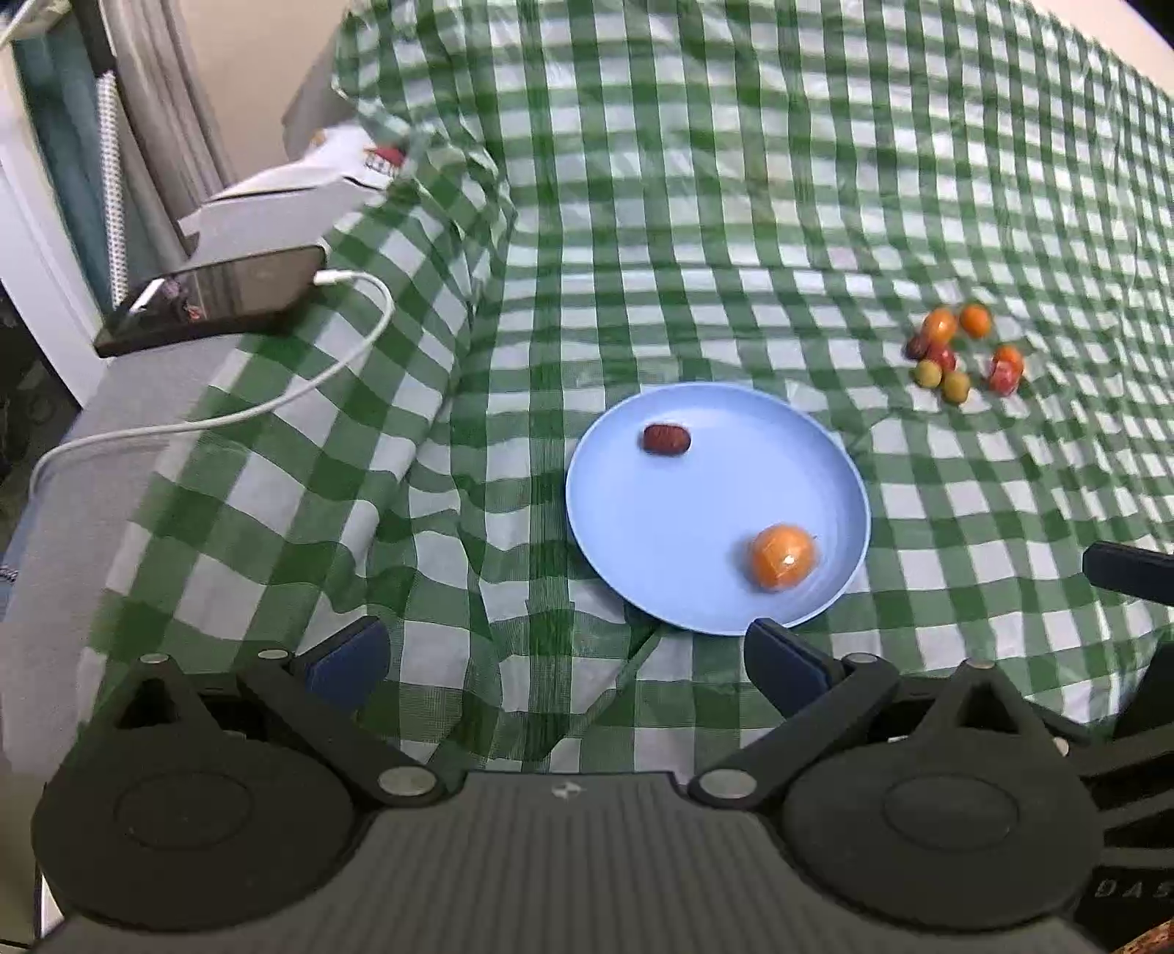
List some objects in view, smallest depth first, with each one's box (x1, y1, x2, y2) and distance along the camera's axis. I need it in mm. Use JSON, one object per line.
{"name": "black smartphone", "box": [94, 246, 325, 357], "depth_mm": 260}
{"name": "orange fruit", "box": [749, 524, 817, 589], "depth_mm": 290}
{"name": "light blue plate", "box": [566, 382, 870, 636], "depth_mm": 334}
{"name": "dried red date", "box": [641, 423, 691, 456], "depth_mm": 370}
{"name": "small red fruit", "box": [988, 360, 1021, 396], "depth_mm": 384}
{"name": "small green fruit", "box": [941, 371, 971, 405], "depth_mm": 388}
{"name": "small green fruit", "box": [914, 359, 943, 390], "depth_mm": 402}
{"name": "small red fruit", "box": [925, 342, 957, 373], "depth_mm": 409}
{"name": "small red fruit", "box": [904, 332, 931, 362], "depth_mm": 424}
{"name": "orange fruit", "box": [922, 307, 958, 345], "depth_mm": 425}
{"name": "orange fruit", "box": [959, 303, 992, 339], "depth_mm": 435}

